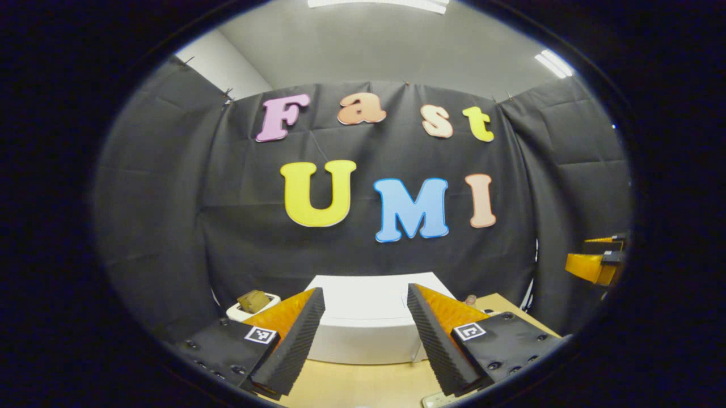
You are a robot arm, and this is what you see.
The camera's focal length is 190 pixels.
Question: Compared with point (347, 85), is the white microwave at (363, 331) closer to the camera?
A: No B: Yes
Answer: B

Question: Tell me which of point (403, 288) and point (382, 97) sits nearer to the lens.
A: point (382, 97) B: point (403, 288)
Answer: B

Question: Can you tell how far point (481, 255) is from the camera?
A: 78.7 centimeters B: 122.7 centimeters
Answer: A

